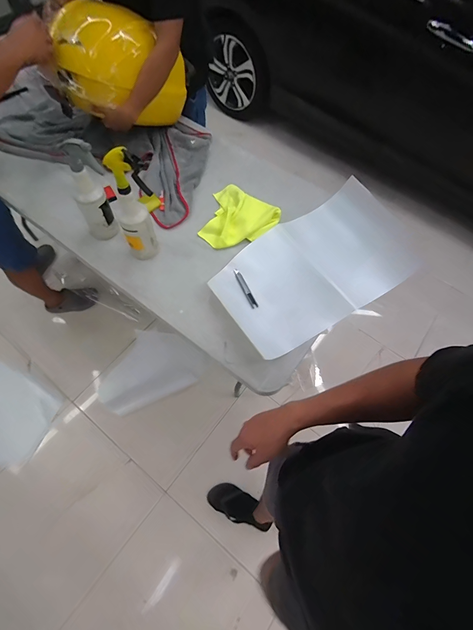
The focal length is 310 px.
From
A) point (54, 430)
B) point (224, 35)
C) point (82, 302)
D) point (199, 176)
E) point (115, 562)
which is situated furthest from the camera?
point (224, 35)

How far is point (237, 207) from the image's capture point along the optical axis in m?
1.036

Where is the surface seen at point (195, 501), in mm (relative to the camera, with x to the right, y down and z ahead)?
(-175, 791, 1309)

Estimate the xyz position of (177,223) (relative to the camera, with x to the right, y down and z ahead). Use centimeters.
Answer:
(-19.6, -30.5, 102.7)

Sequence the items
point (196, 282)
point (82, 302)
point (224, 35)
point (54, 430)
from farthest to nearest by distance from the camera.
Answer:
1. point (224, 35)
2. point (82, 302)
3. point (54, 430)
4. point (196, 282)

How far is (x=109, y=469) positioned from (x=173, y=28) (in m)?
1.652

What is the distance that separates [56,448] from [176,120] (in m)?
1.519

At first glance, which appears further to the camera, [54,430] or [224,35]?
[224,35]

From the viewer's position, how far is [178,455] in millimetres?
1366

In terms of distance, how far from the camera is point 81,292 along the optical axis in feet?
5.214

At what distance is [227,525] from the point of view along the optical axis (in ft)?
4.151

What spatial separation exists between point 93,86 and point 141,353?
1.114 meters

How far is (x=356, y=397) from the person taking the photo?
477 millimetres

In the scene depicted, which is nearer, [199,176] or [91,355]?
[199,176]

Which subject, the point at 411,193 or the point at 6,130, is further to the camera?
the point at 411,193

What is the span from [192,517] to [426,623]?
1.089m

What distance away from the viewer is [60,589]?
1210mm

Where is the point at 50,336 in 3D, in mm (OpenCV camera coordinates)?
(-951, 110, 1574)

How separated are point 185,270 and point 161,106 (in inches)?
24.84

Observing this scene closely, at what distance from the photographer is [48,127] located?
117.7 centimetres

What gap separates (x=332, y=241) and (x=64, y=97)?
100.7cm

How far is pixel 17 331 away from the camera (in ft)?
5.248

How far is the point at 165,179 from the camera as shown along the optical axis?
108.2 centimetres
